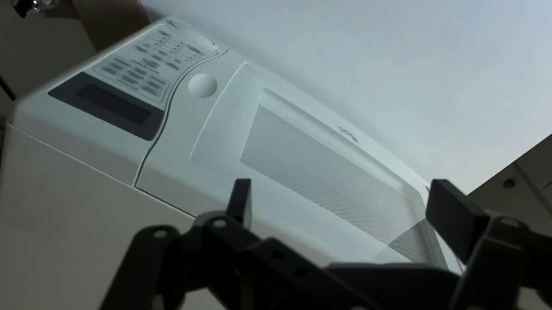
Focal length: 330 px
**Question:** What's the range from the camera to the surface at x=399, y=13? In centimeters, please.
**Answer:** 45.4 cm

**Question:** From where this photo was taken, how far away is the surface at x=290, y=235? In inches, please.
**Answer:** 11.5 in

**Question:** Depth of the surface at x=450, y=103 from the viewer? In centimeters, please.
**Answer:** 52.0 cm

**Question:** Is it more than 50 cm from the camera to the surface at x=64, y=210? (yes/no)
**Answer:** no

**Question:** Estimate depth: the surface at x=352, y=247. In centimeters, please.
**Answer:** 32.6 cm

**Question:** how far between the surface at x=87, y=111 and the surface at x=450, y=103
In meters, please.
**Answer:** 0.498 m

